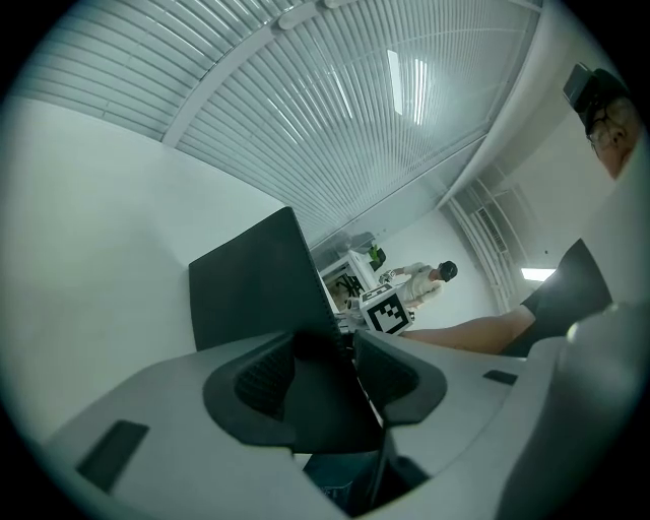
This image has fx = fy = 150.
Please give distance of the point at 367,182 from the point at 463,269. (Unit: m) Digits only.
3.999
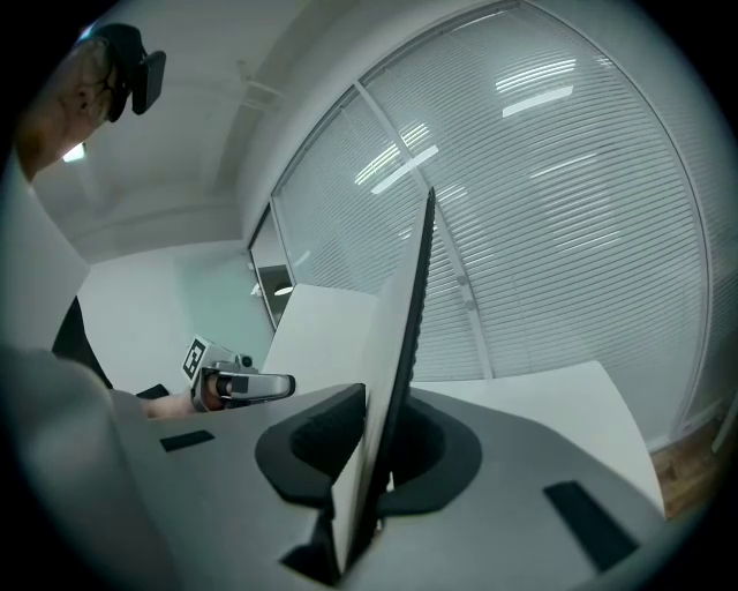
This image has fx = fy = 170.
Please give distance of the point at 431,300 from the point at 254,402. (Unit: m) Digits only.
0.759
